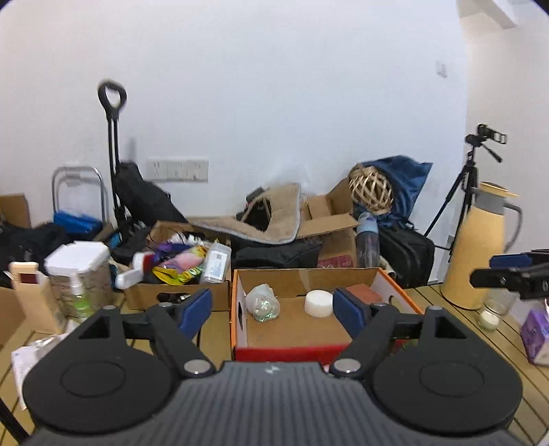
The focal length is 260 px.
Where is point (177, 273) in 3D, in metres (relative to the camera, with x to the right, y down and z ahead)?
(-0.184, 0.087, 0.465)

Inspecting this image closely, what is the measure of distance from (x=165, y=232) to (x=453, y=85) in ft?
5.14

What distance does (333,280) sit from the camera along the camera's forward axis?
0.53 metres

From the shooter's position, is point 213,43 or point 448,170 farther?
point 448,170

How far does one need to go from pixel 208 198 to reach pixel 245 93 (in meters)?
0.44

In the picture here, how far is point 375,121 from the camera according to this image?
99.7 centimetres

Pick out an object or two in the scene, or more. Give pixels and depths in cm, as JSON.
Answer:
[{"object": "box", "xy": [292, 350], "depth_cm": 30.6}, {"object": "white puck", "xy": [319, 303], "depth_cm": 47.3}, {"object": "bag", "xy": [263, 304], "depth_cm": 44.1}]

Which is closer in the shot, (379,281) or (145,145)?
(379,281)

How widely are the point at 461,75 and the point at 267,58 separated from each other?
1.15 m

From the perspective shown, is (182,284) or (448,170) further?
(448,170)

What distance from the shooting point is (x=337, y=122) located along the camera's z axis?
38.45 inches

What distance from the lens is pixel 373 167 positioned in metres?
0.94

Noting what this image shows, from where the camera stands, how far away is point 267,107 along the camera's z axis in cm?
91.5

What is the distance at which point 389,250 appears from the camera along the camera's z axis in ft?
2.22

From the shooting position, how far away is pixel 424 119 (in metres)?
1.03

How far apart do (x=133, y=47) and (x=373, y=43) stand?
103.2cm

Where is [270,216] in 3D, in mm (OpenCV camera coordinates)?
(-6, -35, 736)

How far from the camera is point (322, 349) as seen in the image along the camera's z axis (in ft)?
1.02
